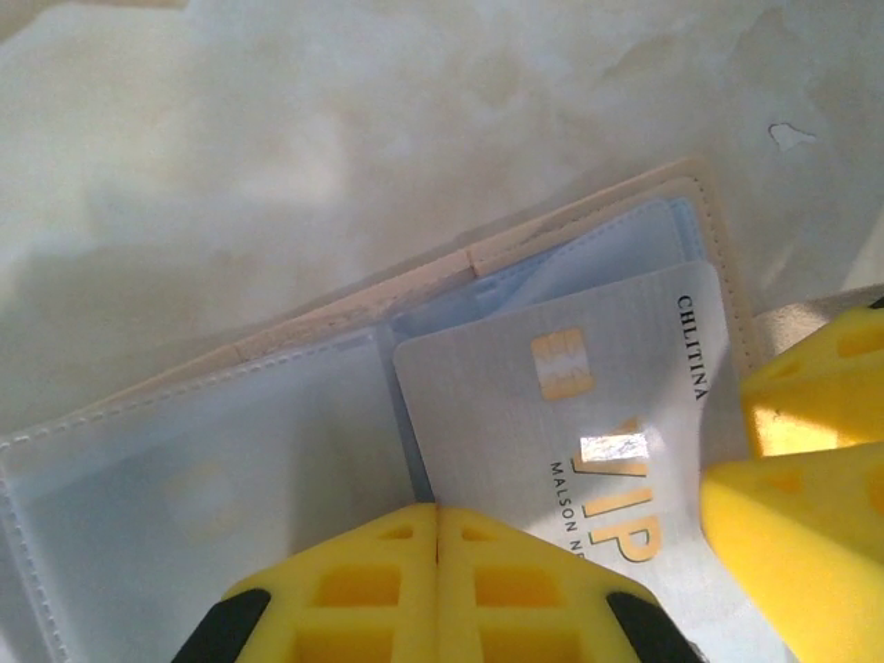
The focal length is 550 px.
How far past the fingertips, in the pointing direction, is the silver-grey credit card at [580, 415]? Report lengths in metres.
I'd say 0.007 m.
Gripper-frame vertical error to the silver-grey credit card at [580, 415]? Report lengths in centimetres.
You'd move 2.0 cm up.
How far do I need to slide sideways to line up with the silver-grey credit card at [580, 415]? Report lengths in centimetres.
That's 2.4 cm right.
